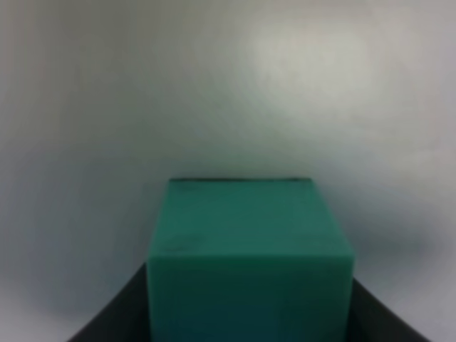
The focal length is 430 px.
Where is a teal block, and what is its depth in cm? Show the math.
Position in the image: (249, 264)
Endpoints: (147, 260), (353, 260)
Size in the image = 353 − 147 = 206 px
Physical size ≈ 4.2 cm
Depth = focal length × physical size ÷ size in the image = 430 × 4.2 ÷ 206 = 8.8 cm
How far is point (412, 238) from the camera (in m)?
0.129
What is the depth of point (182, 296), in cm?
8.9
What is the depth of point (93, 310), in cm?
13.4
